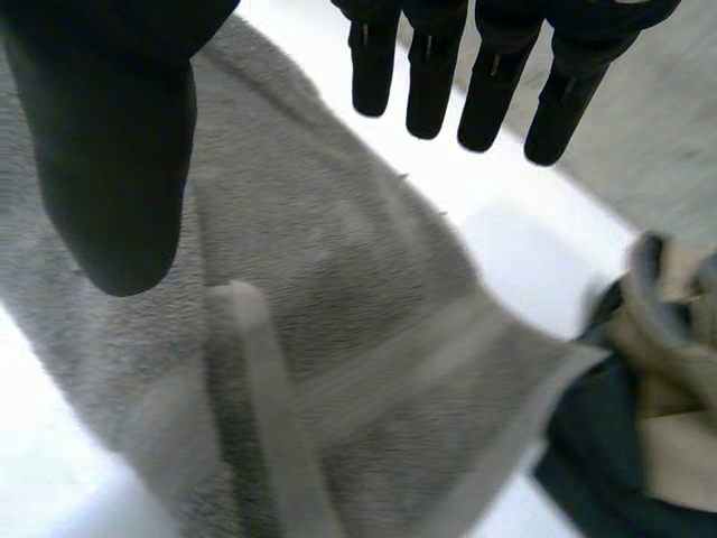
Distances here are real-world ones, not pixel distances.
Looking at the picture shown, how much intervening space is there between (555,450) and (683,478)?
59 mm

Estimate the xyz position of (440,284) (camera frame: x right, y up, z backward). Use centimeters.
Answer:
(6.0, -1.3, -30.7)

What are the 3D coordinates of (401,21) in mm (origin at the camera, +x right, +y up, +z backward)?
(69, 357, -644)

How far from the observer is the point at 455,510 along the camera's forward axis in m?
0.217

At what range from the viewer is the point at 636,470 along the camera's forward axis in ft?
0.728

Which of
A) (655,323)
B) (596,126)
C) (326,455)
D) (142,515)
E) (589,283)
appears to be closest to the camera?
(142,515)

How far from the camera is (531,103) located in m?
0.587

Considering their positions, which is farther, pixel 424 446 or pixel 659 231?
pixel 659 231

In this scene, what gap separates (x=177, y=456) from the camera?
17.1 centimetres

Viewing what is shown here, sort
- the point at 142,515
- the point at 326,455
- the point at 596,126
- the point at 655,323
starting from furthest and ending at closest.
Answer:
the point at 596,126 → the point at 655,323 → the point at 326,455 → the point at 142,515

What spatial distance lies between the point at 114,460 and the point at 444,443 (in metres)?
0.157

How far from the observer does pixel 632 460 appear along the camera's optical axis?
0.224 m

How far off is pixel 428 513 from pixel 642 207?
0.518 m

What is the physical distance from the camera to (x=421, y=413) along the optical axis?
0.787 ft

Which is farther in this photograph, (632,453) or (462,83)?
(462,83)

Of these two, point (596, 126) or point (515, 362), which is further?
point (596, 126)

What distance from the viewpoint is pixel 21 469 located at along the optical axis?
16.0 cm

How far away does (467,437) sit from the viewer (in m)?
0.243

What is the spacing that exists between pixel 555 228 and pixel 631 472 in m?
0.295

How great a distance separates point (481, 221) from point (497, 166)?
0.135m

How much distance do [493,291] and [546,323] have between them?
50mm

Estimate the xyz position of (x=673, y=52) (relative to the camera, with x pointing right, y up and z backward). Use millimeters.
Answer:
(353, 236, -483)

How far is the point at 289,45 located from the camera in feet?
1.571
